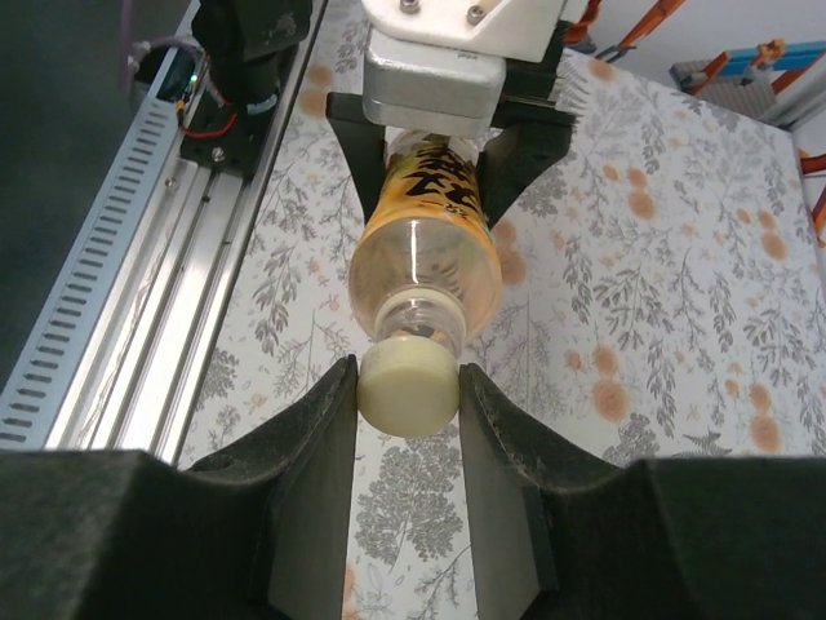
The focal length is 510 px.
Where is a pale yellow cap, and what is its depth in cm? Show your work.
Location: (408, 388)
Edges: (408, 335), (408, 437)
Span in pixels = 437 − 335 = 102 px
Real span ≈ 3.0 cm
Depth = focal length × real span ÷ span in pixels = 510 × 3.0 ÷ 102 = 15.0 cm
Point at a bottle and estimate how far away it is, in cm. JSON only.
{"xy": [426, 258], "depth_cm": 17.6}
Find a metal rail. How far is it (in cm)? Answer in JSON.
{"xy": [116, 297], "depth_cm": 41.8}
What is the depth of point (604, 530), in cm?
4.6
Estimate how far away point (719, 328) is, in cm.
58.8
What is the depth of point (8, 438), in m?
0.363
